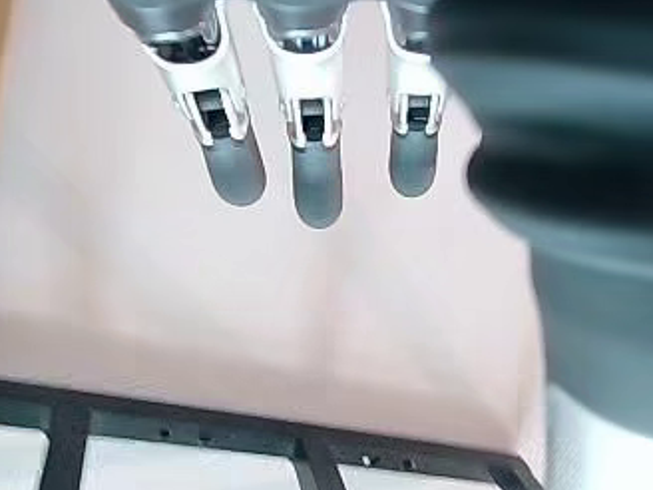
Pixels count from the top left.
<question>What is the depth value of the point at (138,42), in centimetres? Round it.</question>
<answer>Roughly 36 cm from the viewpoint.</answer>
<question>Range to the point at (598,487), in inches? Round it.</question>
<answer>That's 2 in.</answer>
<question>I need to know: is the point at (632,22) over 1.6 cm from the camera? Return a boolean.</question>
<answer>true</answer>
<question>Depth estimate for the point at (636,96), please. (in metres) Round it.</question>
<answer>Depth: 0.04 m.</answer>
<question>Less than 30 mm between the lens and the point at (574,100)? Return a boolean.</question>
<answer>false</answer>
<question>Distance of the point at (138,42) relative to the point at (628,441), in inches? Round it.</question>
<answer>roughly 14 in</answer>
